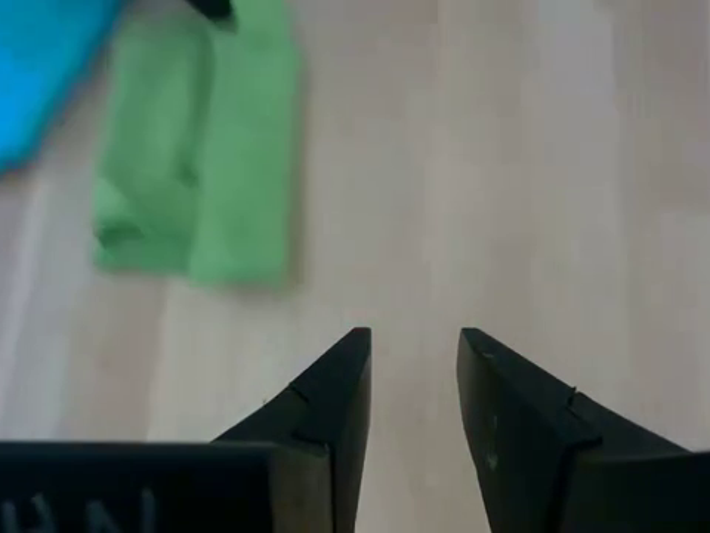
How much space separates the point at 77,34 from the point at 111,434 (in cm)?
23.3

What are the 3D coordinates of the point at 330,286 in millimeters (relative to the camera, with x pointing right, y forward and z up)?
(-12, 244, -10)

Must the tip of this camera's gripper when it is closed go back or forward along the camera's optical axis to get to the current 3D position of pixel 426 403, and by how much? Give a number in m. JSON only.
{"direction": "forward", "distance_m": 0.114}

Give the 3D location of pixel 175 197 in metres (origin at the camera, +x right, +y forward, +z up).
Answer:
(-0.098, 0.266, 0.038)

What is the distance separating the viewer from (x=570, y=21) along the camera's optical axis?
0.259 m

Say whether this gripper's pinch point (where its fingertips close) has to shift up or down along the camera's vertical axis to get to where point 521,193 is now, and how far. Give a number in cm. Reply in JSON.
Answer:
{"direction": "up", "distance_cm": 5.7}

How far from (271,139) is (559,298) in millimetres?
172

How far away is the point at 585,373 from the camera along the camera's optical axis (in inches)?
8.46

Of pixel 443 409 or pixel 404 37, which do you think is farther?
pixel 404 37

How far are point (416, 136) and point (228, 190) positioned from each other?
0.105 m

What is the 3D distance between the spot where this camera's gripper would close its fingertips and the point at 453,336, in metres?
0.125

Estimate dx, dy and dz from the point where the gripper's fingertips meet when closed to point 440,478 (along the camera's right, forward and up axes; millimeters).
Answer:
(25, 106, -76)

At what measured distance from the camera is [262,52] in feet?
0.919

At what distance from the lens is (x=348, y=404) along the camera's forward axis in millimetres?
69

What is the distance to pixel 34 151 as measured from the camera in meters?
0.291

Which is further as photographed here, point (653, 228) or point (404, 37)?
point (404, 37)

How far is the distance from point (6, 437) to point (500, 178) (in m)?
0.289

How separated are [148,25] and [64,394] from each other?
0.223 metres

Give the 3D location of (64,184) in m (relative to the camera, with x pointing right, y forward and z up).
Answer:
(-0.169, 0.283, 0.048)

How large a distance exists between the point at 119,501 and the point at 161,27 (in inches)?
12.83

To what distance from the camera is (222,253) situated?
0.831 feet

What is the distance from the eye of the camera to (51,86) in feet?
0.936

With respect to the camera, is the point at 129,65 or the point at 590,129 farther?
the point at 129,65

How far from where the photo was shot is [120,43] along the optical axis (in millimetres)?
301

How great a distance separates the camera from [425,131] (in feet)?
0.841
